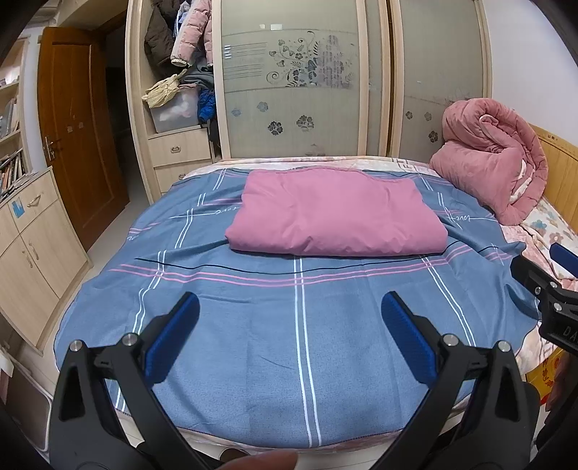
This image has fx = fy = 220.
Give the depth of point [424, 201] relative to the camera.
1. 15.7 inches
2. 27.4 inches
2
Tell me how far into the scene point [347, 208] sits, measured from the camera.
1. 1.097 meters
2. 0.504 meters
2
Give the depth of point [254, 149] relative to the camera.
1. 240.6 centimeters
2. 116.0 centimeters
2
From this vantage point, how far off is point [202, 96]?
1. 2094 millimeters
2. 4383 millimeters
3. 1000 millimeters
3
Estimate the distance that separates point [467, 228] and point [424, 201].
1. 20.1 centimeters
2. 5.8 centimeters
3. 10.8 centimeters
1
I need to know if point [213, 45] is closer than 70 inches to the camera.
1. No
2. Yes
2
